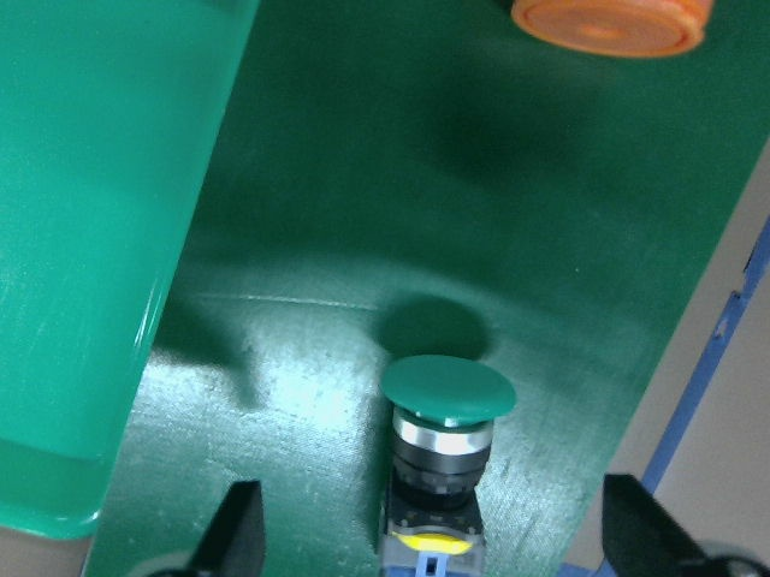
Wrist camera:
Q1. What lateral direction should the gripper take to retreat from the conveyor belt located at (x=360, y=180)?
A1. Right

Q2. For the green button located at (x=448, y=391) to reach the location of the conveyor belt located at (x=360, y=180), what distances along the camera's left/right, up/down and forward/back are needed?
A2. Left 25mm, up 59mm and forward 2mm

